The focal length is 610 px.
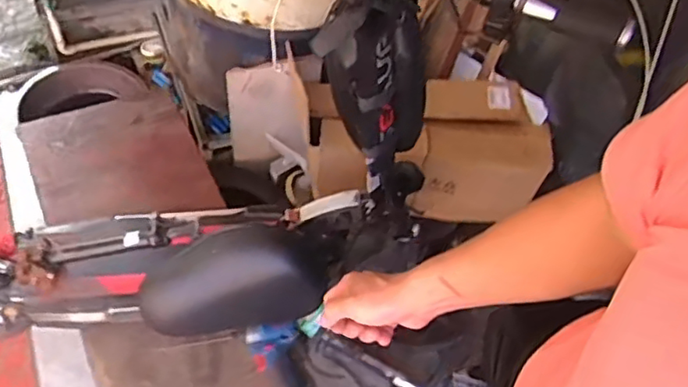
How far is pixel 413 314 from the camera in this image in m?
0.646

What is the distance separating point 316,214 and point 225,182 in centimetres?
62.4

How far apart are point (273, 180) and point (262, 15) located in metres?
0.478

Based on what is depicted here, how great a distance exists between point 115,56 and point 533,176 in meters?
1.326

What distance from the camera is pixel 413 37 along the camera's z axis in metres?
0.827

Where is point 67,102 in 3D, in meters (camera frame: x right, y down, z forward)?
(-0.832, -0.273, 1.827)

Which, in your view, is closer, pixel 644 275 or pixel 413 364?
pixel 644 275

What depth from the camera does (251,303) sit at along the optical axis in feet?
3.138

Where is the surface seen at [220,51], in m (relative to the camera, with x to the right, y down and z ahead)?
(-0.302, -0.346, 1.484)

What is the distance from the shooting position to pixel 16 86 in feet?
6.083

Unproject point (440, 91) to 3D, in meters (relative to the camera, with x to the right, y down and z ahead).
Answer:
(0.231, -0.244, 1.454)

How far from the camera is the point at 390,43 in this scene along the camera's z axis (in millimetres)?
787

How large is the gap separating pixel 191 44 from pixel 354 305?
1068 mm

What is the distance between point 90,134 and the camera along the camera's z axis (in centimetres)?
136.0

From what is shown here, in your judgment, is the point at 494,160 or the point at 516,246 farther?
the point at 494,160

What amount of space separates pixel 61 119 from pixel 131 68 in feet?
2.137

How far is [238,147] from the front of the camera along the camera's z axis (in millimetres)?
1637

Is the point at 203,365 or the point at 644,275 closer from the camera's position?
the point at 644,275

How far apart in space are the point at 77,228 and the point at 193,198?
29.0cm

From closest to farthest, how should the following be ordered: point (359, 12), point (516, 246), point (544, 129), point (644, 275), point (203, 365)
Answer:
point (644, 275) < point (516, 246) < point (359, 12) < point (203, 365) < point (544, 129)

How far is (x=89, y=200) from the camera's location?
1.325 m

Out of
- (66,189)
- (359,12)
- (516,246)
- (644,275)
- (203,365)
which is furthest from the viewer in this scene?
(66,189)

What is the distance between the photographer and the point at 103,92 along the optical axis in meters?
1.809
